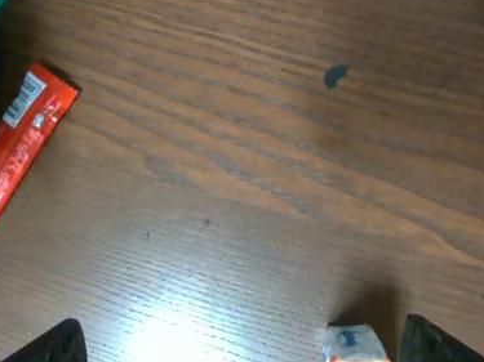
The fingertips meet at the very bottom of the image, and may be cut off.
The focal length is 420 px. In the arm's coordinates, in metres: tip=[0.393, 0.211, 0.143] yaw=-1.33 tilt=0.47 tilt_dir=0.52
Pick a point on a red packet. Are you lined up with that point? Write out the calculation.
Red packet: pixel (31, 117)
Going straight down, the gripper lands at: (274, 267)
Gap right in the picture ≈ -0.147 m
Gap up in the picture ≈ 0.090 m
Picture right, in the arm's axes = (cos(yaw), sin(yaw)) = (cos(-1.33), sin(-1.33)) = (0.238, -0.971)
Picture up, in the arm's axes = (-sin(yaw), cos(yaw)) = (0.971, 0.238)
Move = gap right × picture right + gap up × picture up = -0.147 × (0.238, -0.971) + 0.090 × (0.971, 0.238) = (0.052, 0.164) m
Goal = tip + move = (0.393, 0.211) + (0.052, 0.164) = (0.445, 0.375) m
Length of the move = √(0.052² + 0.164²) = 0.172 m
Lined up (within 0.02 m)? 0.172 ≥ 0.02, so no
